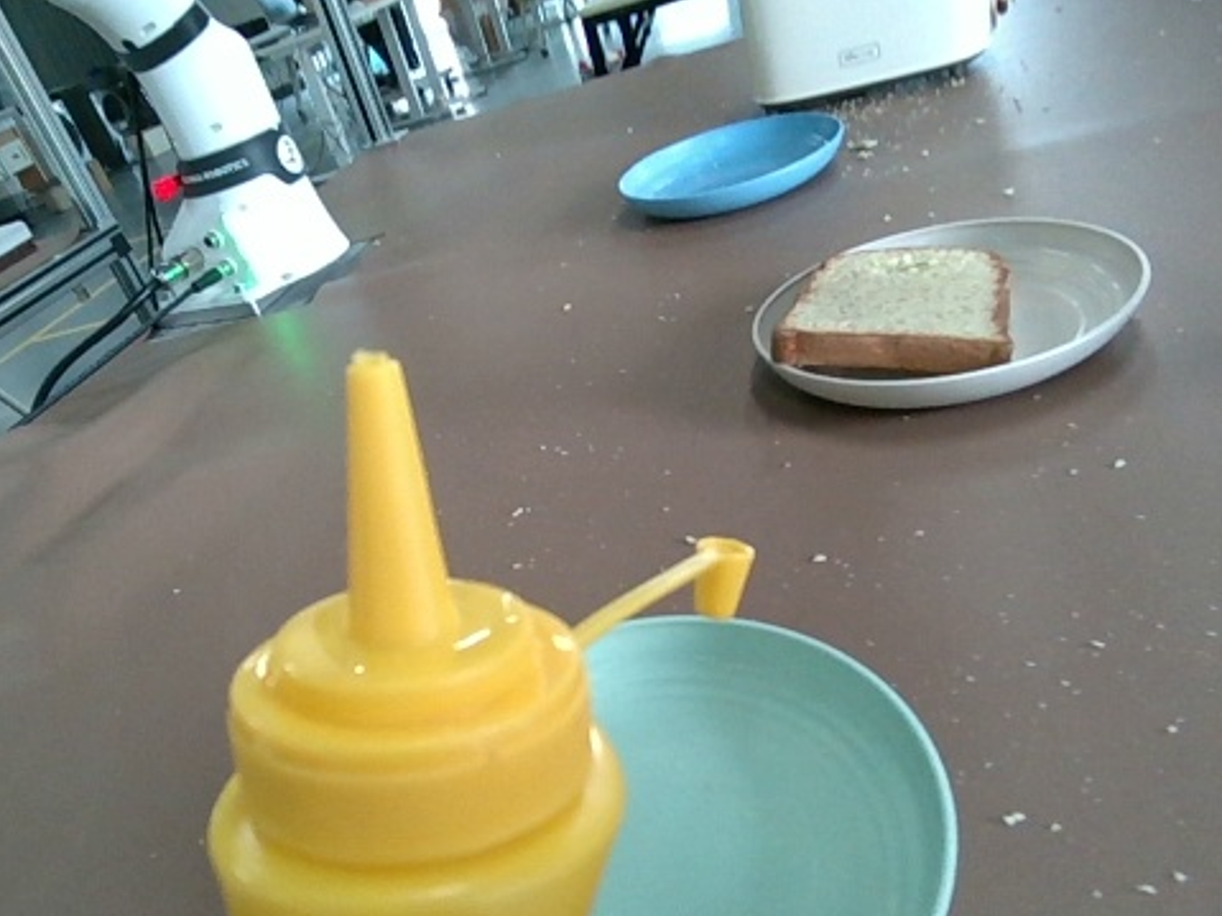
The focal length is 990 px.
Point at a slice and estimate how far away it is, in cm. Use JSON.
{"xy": [894, 310], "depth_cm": 51.9}
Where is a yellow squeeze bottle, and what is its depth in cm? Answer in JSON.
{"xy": [417, 822], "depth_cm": 9.0}
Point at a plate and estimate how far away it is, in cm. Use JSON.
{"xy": [1082, 279], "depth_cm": 52.8}
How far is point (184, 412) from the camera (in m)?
0.837
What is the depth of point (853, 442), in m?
0.491
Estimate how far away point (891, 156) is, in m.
0.816
